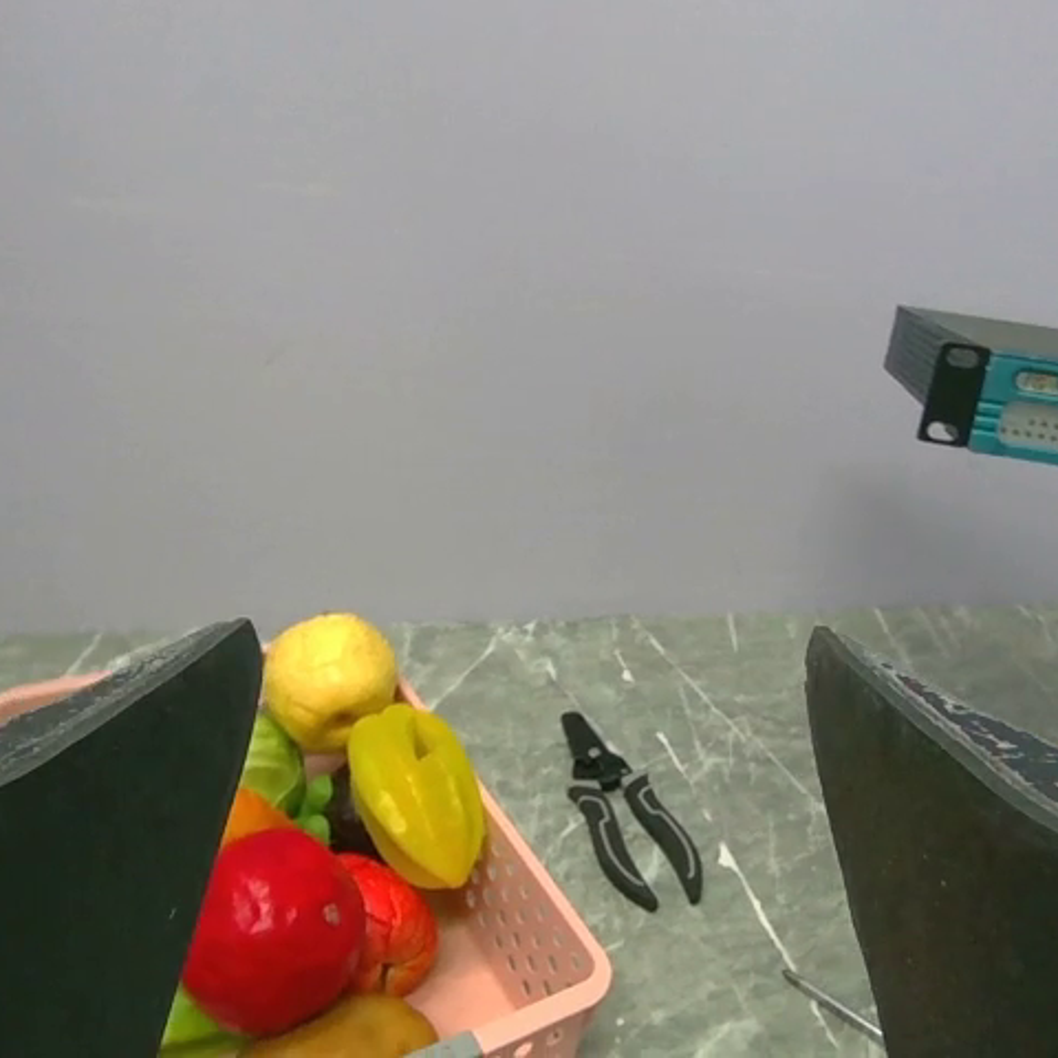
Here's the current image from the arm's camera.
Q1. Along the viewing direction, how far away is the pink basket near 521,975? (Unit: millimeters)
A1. 443 mm

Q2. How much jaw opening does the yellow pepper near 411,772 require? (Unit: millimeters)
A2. 55 mm

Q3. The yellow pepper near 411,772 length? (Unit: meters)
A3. 0.09 m

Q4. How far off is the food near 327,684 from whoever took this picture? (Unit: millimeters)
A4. 496 mm

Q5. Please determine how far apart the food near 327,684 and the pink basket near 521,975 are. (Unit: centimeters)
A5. 17 cm

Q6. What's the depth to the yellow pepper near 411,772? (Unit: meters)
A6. 0.45 m

